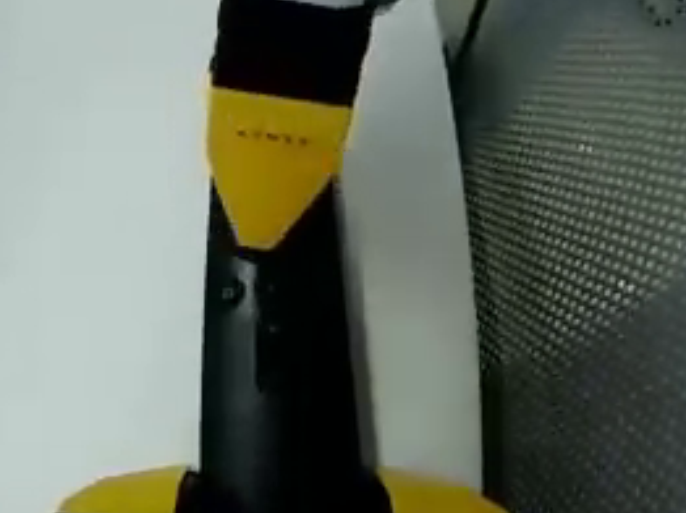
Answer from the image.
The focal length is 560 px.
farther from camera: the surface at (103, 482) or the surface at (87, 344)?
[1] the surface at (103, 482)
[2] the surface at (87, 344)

[2] the surface at (87, 344)

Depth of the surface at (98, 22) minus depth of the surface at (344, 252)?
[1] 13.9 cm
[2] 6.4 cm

[2] 6.4 cm

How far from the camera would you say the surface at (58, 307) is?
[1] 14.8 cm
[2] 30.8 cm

[1] 14.8 cm

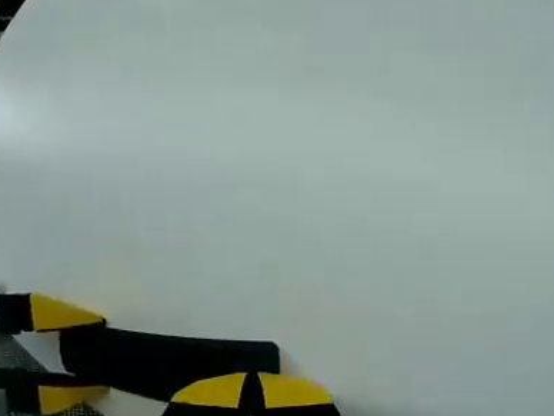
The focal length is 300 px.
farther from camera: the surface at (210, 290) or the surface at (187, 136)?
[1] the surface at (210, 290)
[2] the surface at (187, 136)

[2] the surface at (187, 136)

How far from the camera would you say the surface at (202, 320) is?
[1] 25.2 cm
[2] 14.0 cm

[2] 14.0 cm

